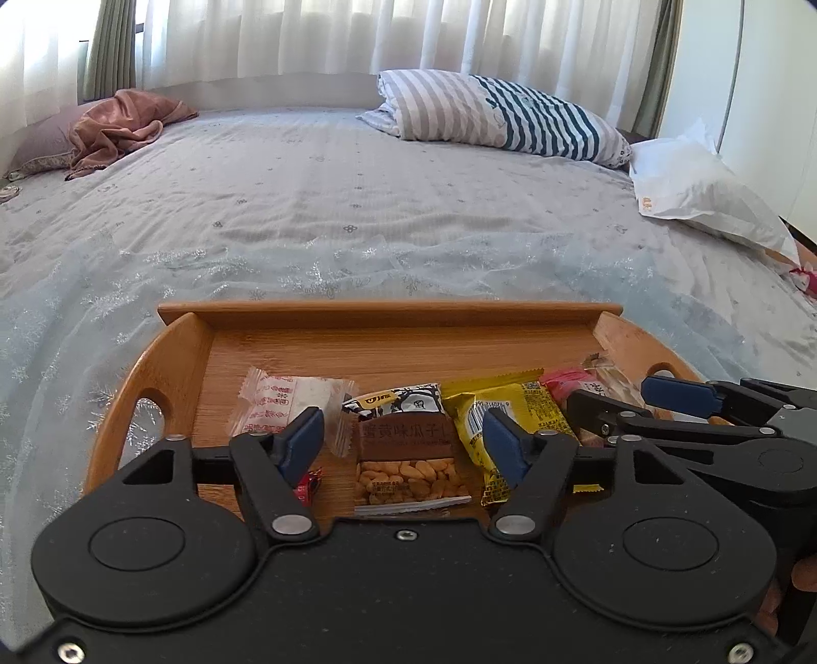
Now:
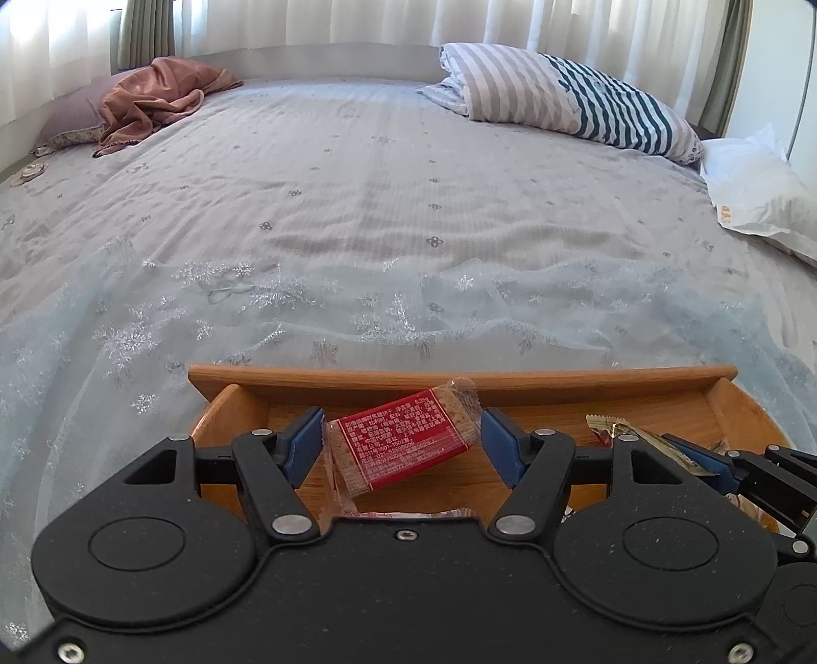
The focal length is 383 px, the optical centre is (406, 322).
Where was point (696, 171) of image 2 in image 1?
[625, 173]
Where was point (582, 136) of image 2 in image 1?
[509, 148]
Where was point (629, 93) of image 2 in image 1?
[557, 106]
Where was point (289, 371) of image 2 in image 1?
[229, 302]
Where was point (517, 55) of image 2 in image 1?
[447, 78]
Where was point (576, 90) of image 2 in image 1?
[503, 106]
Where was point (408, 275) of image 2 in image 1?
[326, 250]
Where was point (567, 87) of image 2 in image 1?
[494, 104]
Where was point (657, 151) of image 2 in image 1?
[585, 157]
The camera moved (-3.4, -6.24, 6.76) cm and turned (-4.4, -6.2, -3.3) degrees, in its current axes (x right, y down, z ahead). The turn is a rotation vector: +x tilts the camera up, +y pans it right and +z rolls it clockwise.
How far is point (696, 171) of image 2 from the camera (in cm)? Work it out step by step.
Same point in image 1: (625, 173)
Lens distortion: too large to triangulate
Depth by eye ≈ 91.4 cm
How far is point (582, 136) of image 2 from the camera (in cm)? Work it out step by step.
Same point in image 1: (509, 148)
Lens distortion: too large to triangulate
Depth by eye ≈ 85.3 cm
